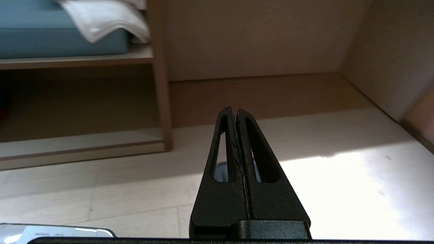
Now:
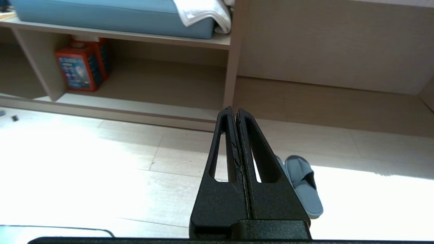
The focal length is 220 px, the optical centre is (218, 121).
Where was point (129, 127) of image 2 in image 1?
[51, 171]
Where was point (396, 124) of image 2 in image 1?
[328, 103]
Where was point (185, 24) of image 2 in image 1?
[91, 40]
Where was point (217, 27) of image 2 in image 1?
[132, 37]
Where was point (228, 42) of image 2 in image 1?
[150, 54]
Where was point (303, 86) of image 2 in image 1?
[240, 81]
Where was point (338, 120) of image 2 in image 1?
[279, 110]
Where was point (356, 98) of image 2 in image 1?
[290, 84]
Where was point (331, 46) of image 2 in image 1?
[259, 38]
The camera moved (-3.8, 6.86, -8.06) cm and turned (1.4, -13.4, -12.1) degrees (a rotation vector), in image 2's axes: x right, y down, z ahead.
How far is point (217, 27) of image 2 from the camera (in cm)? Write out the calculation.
In image 1: (132, 37)
Lens distortion: small
With the camera's turn undone = (132, 37) rotated by (-1.4, 13.4, 12.1) degrees = (205, 37)
Parallax in x = 205 - 217 = -12 px
Pixels from centre = 205 - 218 = -13 px
Depth = (focal length * move right - pixels from centre * move ahead) / parallax = (220 * (-3.8) - (-13) * (-8.06)) / (-12) = (-836 - 104.78) / (-12) = -940.78 / (-12) = 78.4 cm
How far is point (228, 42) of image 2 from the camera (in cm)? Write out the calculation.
In image 1: (150, 54)
Lens distortion: small
With the camera's turn undone = (150, 54) rotated by (-1.4, 13.4, 12.1) degrees = (218, 55)
Parallax in y = 55 - 42 = 13 px
Pixels from centre = 55 - 121 = -66 px
Depth = (focal length * move down - pixels from centre * move ahead) / parallax = (220 * 6.86 - (-66) * (-8.06)) / 13 = (1509.2 - 531.96) / 13 = 977.24 / 13 = 75.2 cm
